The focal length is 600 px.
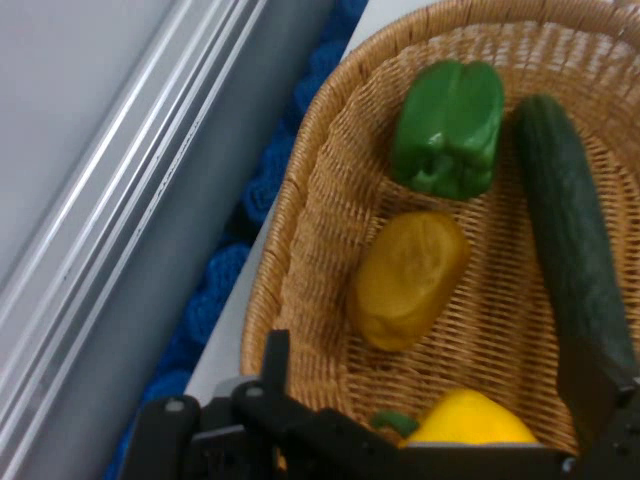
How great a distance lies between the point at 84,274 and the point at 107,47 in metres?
0.19

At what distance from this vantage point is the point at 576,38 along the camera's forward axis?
0.40m

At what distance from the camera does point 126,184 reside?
52.5 cm

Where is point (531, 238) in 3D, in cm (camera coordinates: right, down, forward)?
(13.5, -0.1, 39.0)

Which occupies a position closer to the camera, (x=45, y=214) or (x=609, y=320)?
(x=609, y=320)

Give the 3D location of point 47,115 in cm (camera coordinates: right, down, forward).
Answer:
(-21.4, -9.7, 47.9)

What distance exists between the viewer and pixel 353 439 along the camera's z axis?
109 millimetres

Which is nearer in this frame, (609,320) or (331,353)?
(609,320)

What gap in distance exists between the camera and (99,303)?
532 millimetres

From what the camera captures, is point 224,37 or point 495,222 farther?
point 224,37

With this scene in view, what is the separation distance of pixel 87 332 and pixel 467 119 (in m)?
0.36

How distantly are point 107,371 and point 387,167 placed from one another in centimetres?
36.0

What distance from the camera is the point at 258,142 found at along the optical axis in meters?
0.74

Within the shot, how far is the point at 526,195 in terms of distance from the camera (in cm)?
36.6

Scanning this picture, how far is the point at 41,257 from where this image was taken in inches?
19.02

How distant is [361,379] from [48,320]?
0.861 feet

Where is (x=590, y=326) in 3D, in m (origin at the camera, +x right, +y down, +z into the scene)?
(0.132, 0.043, 0.298)

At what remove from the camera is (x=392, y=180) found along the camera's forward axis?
1.373 feet

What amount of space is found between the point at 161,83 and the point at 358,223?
25.3cm

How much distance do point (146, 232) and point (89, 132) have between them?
10.4 cm

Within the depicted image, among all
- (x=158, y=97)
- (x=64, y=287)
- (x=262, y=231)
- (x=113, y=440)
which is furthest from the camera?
(x=113, y=440)

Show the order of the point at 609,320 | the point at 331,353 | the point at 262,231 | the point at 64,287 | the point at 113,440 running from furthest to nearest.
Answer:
the point at 113,440, the point at 64,287, the point at 262,231, the point at 331,353, the point at 609,320

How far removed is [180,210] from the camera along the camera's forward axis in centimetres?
63.4
